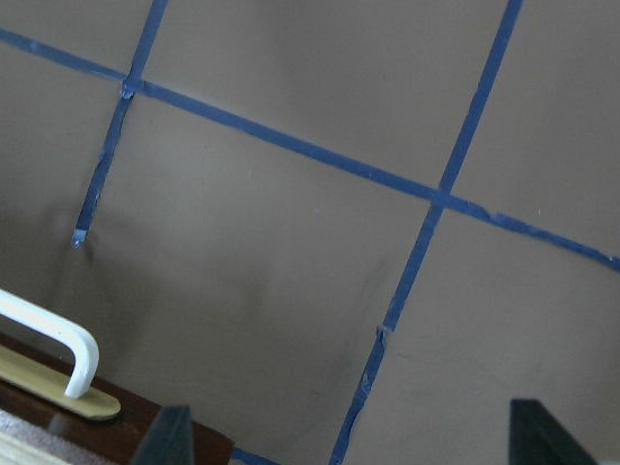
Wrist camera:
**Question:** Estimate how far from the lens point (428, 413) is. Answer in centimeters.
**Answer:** 39.5

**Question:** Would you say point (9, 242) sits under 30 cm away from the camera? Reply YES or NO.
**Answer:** NO

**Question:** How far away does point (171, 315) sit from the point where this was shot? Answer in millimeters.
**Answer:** 398

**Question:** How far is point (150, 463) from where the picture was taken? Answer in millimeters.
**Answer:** 116

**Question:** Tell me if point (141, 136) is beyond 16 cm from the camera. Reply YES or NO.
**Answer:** YES

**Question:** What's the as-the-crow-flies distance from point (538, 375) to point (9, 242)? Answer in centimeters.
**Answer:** 40.9

